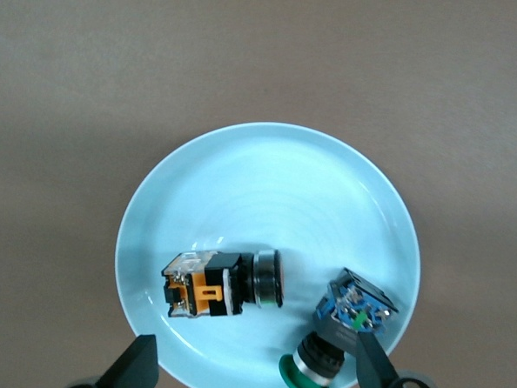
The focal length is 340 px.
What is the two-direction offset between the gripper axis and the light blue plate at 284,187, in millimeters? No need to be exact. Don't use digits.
right: thirteen millimetres and up: seventy-four millimetres

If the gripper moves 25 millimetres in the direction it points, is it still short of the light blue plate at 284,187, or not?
yes

